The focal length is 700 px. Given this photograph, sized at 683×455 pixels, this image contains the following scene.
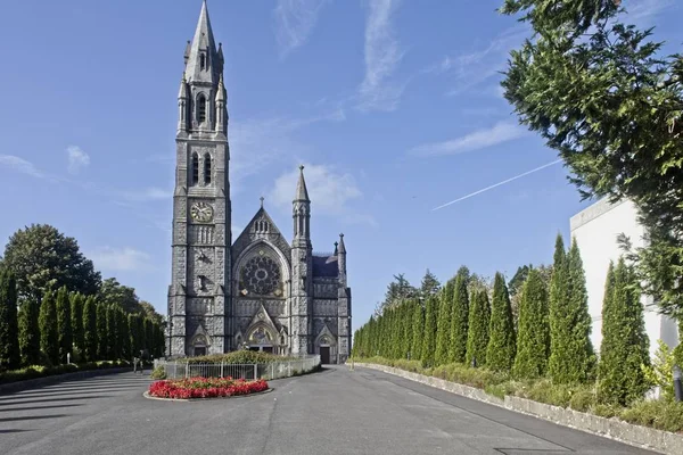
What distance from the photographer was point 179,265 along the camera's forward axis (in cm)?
7106

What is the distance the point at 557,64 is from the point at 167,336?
64.0 metres

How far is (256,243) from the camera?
76188 mm

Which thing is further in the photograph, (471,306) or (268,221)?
(268,221)

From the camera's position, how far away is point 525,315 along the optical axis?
21953mm

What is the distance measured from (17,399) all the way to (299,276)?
53.4 m

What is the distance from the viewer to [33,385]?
97.1 ft

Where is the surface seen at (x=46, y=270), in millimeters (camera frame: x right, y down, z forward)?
(-28946, 4183, 68250)

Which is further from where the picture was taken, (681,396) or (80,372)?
(80,372)

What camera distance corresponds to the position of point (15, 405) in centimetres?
2038

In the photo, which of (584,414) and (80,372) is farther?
(80,372)

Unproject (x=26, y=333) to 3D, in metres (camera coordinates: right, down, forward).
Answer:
(-14.96, 5.06, 33.09)

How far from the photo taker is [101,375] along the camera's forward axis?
41.2m

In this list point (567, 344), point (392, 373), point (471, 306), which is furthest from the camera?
point (392, 373)

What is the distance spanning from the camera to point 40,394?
25.0 metres

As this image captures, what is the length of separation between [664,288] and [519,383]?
997cm

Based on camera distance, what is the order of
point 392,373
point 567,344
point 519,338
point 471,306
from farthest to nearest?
point 392,373 > point 471,306 > point 519,338 > point 567,344

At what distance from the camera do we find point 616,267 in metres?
15.4

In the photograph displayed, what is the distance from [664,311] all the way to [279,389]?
1871 centimetres

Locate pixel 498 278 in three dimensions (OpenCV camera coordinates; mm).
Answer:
(5885, 1905, 26188)

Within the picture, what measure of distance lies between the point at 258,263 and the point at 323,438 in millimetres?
63675

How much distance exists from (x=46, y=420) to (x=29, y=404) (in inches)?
182

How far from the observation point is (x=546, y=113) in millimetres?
11391
